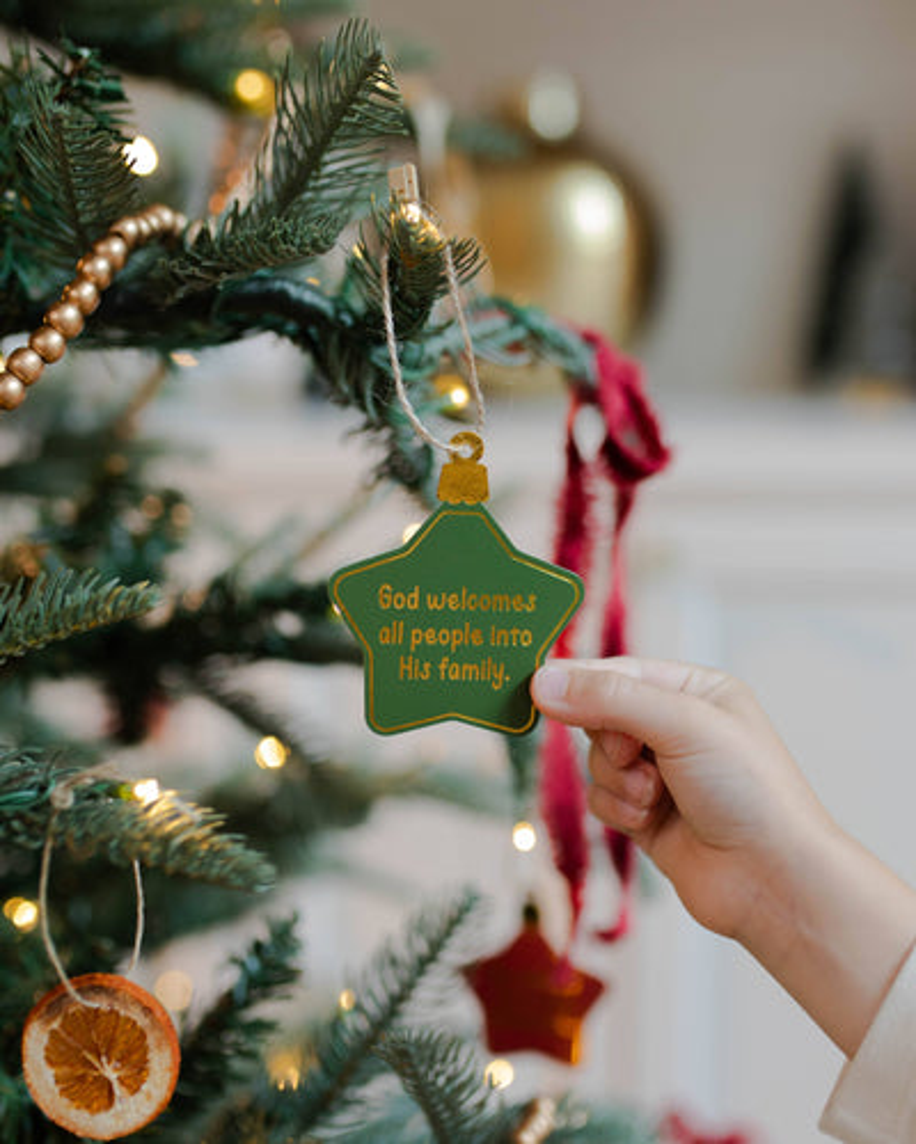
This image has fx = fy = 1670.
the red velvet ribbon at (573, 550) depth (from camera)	595 mm
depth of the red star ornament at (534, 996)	616 mm
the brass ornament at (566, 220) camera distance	1173 mm
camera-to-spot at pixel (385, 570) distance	517 mm
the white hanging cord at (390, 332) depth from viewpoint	486 mm
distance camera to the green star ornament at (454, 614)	518 mm
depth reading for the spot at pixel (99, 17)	629 mm
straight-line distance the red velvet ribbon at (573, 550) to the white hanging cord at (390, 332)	140 mm
